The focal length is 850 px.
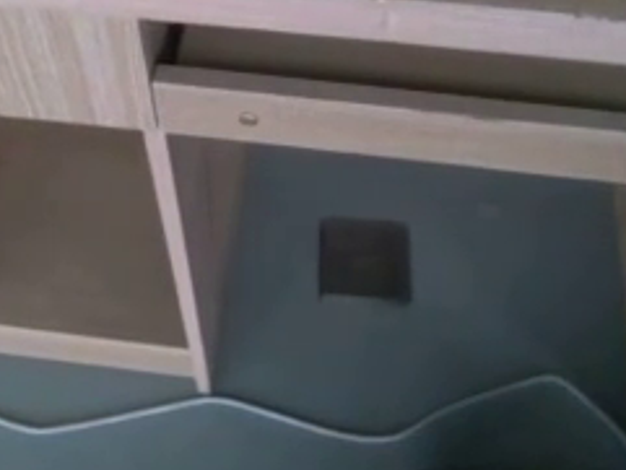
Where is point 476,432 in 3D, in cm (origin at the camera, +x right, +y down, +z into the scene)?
(18.0, 22.1, 101.0)

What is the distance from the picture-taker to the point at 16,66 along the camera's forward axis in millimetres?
471

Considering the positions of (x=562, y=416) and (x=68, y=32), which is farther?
(x=562, y=416)

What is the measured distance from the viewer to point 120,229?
96.8 centimetres

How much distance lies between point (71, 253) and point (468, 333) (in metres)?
0.484

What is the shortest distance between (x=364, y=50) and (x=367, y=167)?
2.375ft

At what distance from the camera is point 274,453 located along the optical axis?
984 mm

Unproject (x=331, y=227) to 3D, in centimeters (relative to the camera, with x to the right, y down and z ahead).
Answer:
(1.9, -1.1, 112.9)

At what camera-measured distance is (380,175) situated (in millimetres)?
1187

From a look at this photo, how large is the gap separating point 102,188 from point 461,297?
460 mm

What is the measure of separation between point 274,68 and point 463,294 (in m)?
0.659

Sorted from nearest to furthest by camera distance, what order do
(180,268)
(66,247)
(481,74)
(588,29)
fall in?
(588,29) < (481,74) < (180,268) < (66,247)

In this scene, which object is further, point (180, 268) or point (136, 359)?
point (136, 359)

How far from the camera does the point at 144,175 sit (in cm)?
100.5

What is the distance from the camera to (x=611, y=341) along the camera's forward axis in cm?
107.4

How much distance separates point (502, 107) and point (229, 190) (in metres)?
0.471

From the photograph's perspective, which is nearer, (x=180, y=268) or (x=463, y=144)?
(x=463, y=144)

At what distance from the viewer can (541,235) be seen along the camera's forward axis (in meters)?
1.140

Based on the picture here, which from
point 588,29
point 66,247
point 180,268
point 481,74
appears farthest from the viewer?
point 66,247

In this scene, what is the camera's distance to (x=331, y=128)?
19.92 inches

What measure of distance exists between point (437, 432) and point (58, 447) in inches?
16.96

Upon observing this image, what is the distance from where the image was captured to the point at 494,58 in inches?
18.46

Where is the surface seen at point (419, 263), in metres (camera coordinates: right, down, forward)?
(0.130, 0.035, 1.110)
